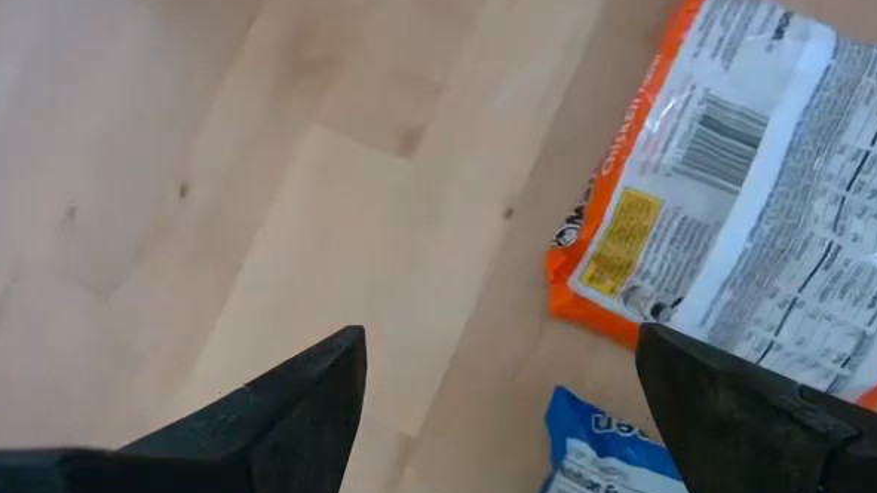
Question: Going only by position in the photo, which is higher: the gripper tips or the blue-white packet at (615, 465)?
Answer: The gripper tips

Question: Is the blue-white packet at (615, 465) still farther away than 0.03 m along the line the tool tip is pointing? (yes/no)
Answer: No

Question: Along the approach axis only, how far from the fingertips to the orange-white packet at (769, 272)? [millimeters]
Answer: 42 mm

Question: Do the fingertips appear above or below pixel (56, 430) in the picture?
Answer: Above

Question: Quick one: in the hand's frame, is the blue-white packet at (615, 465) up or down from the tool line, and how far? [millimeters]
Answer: Down by 52 mm

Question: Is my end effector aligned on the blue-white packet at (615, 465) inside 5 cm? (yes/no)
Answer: No

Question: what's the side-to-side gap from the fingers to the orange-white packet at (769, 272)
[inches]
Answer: Right by 3.3 in

